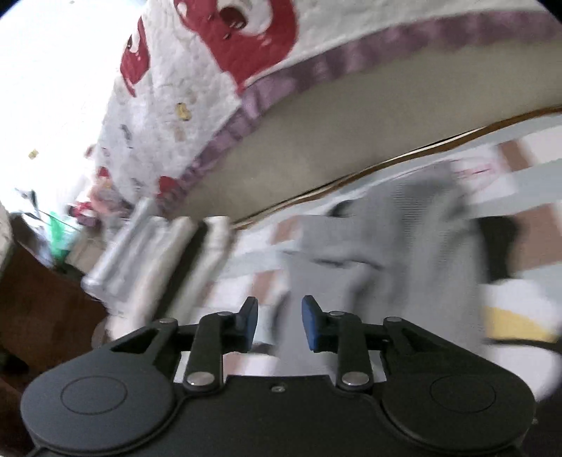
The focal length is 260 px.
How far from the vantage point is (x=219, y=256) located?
2.075ft

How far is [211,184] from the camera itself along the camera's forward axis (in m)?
0.65

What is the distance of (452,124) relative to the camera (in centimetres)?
31.7

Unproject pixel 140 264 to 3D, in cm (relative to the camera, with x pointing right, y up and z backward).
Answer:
(-29.8, -4.9, -51.3)

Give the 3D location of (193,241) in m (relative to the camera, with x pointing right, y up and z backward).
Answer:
(-0.207, 0.001, -0.624)

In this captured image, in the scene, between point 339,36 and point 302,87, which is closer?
point 339,36

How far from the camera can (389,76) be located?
11.98 inches

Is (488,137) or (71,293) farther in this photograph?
(71,293)

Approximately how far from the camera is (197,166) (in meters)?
0.60

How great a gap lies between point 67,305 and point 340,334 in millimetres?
961

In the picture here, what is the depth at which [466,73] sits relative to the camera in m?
0.24

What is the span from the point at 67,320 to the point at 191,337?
913 millimetres

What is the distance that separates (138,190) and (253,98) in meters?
0.62

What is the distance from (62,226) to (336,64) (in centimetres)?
123.2

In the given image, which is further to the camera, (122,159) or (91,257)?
(91,257)

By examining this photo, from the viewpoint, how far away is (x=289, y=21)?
28.0cm

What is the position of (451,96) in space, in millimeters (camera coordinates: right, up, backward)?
(265, 221, -283)

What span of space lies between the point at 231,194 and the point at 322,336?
23.40 inches

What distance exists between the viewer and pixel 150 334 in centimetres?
8.0

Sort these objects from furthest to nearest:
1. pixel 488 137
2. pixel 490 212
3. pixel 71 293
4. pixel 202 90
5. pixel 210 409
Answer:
pixel 71 293, pixel 202 90, pixel 488 137, pixel 490 212, pixel 210 409

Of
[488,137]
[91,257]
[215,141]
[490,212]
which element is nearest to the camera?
[490,212]

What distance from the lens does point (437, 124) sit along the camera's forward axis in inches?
13.05

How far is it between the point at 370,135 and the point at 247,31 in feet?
0.88
